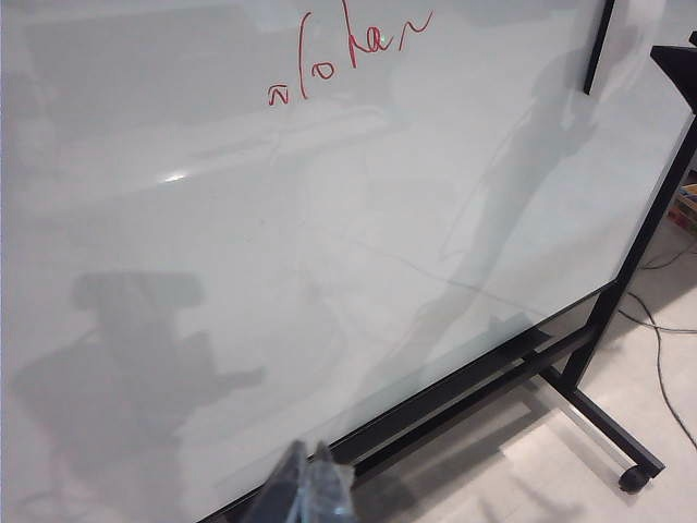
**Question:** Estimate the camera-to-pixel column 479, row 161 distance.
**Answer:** Approximately 456 millimetres.

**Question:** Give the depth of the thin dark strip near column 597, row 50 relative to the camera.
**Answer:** Approximately 470 millimetres.

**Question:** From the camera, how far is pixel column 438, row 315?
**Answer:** Approximately 561 millimetres.

